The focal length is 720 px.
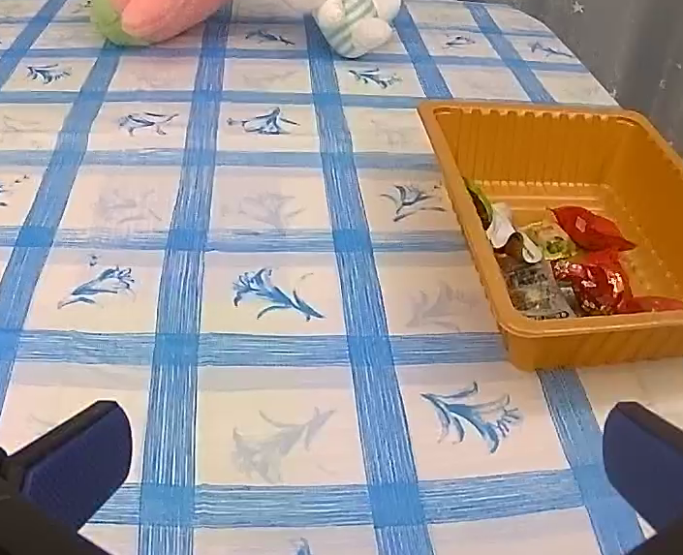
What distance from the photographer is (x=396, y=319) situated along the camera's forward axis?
0.469 metres

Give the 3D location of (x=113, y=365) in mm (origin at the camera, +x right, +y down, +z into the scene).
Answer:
(-136, 54, 417)

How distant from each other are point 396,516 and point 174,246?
25.5cm

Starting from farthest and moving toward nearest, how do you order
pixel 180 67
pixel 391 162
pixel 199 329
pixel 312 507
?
pixel 180 67 → pixel 391 162 → pixel 199 329 → pixel 312 507

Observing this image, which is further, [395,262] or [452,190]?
[395,262]

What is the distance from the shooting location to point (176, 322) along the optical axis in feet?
1.481

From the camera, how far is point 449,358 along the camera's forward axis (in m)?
0.446

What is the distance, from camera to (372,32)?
73.3 centimetres

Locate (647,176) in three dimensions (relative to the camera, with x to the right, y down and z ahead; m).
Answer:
(0.257, -0.083, 0.567)

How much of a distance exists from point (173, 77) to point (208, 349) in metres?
0.375

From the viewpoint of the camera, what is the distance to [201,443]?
1.255 ft

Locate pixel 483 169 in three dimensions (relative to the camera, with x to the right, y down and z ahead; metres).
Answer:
(0.120, -0.090, 0.597)

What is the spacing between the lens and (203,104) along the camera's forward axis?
0.658m

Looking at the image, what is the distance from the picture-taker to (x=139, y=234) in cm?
51.3

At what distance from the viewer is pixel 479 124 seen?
578 millimetres

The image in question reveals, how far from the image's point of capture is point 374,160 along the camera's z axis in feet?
2.015

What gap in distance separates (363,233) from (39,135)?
1.014 feet

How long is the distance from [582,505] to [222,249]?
0.296 metres

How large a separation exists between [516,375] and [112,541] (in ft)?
0.841

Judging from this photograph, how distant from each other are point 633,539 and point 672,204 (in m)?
0.291

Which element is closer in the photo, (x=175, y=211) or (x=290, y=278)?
(x=290, y=278)

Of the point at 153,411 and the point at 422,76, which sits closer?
the point at 153,411

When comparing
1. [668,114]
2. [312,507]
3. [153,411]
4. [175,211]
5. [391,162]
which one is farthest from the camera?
[668,114]
